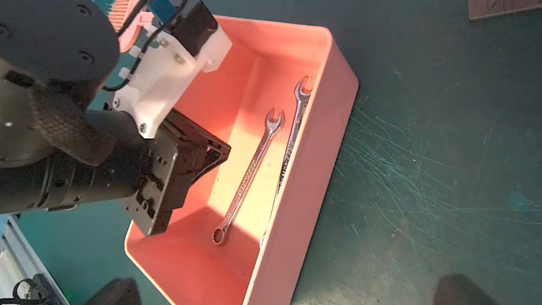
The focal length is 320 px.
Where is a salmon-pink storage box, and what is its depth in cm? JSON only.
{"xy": [227, 287], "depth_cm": 30.2}
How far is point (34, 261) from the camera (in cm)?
58.8
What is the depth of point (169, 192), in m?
0.223
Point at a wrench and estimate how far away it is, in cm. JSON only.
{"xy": [274, 123], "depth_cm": 34.6}
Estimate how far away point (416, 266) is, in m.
0.243
